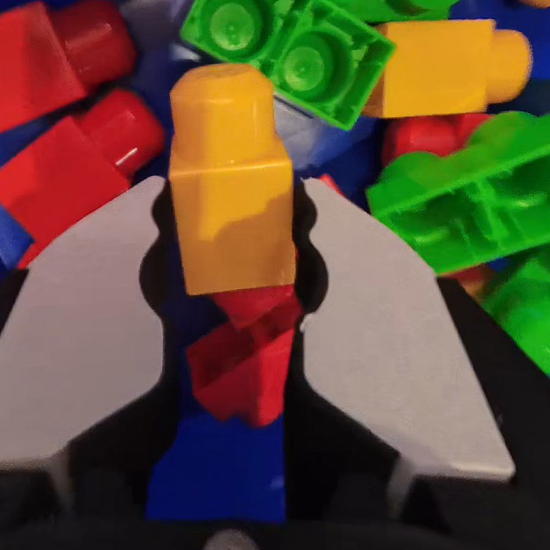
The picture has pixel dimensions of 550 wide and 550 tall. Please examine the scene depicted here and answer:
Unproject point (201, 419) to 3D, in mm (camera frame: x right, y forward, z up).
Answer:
(-36, 237, -65)

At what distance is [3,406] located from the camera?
6.8 cm

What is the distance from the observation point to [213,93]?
0.374 ft

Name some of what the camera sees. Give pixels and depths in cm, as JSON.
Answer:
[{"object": "yellow block", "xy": [228, 180], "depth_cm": 12.0}]

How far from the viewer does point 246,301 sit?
187mm

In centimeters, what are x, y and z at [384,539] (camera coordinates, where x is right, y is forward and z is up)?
(1.1, 5.6, -2.7)

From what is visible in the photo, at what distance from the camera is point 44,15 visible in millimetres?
139

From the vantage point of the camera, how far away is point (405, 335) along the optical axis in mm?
84

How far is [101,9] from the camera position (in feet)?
0.485

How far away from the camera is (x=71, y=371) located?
73 mm

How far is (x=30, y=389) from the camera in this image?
0.070 metres
